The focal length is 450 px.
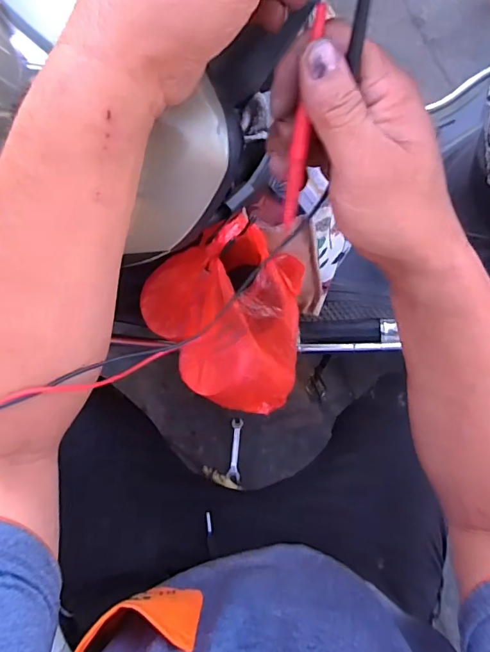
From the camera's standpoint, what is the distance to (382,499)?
62.6 centimetres

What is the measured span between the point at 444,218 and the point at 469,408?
0.427 feet

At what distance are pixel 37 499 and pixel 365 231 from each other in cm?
25.6

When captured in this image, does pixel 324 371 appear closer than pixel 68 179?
No

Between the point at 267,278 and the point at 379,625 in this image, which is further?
the point at 267,278

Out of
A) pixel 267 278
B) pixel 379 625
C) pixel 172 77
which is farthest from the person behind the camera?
pixel 267 278

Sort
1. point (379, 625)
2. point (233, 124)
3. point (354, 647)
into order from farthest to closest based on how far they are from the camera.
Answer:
point (379, 625) > point (354, 647) > point (233, 124)

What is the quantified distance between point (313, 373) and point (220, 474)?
0.307 m

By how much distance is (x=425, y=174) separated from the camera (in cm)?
23.1

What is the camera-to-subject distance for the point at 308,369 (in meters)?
1.048

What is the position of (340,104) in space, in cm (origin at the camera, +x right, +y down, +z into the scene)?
(4.6, -10.6, 21.8)

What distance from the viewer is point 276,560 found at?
0.506m

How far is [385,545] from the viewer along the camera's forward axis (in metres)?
0.610

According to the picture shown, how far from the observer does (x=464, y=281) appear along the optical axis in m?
0.261

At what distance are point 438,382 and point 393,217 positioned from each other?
0.433 ft

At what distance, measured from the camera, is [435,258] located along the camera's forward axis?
0.836ft

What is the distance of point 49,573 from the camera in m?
0.268

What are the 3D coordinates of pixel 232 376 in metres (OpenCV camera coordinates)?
(-0.014, 0.059, 0.525)

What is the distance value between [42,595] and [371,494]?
48.1 centimetres

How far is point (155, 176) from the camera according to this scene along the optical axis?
0.307m

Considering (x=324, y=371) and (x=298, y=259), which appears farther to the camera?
(x=324, y=371)

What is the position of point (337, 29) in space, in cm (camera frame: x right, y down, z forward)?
(4.6, -14.6, 22.4)

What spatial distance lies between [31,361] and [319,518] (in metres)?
0.512
